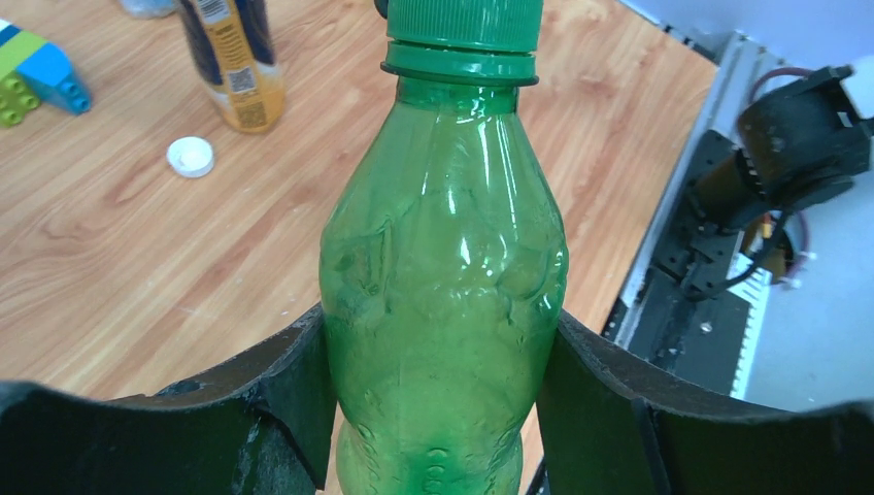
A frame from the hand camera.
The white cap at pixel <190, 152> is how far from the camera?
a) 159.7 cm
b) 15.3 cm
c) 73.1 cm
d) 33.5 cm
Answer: d)
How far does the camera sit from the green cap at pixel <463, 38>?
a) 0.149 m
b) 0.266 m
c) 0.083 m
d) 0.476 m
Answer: c)
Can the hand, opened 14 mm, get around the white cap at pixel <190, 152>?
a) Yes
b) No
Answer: b)
